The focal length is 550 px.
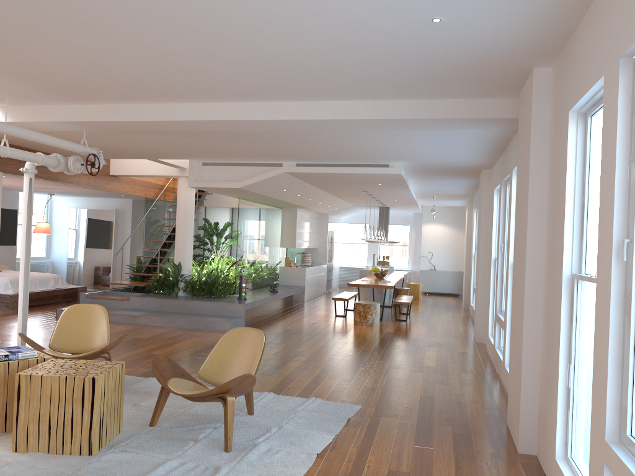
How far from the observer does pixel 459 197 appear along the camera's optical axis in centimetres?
1356

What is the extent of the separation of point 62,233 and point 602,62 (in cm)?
1418

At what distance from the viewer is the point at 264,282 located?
1247 centimetres

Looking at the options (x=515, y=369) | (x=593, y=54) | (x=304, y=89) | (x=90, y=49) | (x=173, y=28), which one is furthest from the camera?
(x=304, y=89)

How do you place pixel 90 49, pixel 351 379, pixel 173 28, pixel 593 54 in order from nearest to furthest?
pixel 593 54
pixel 173 28
pixel 90 49
pixel 351 379

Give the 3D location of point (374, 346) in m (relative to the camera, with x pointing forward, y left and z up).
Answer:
(7.92, -0.82, -1.56)

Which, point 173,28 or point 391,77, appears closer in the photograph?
point 173,28

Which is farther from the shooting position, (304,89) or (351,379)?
(351,379)

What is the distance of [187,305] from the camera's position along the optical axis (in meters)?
9.39

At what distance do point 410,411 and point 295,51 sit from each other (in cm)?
318

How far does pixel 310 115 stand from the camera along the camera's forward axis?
522cm

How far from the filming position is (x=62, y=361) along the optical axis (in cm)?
403

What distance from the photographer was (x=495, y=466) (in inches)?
147

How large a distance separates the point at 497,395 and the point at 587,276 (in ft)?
9.34

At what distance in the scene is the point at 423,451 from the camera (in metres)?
3.94

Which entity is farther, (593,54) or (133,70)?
(133,70)

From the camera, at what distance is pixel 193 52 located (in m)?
3.98

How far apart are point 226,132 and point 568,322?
4.44 m

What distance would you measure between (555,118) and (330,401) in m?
3.06

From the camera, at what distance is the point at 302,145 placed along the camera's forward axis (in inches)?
282

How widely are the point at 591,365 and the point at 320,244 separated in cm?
1303

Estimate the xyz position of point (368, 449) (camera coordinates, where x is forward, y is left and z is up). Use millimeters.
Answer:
(3930, -366, -1513)

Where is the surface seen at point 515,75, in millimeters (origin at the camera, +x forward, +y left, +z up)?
(4179, -1501, 1237)
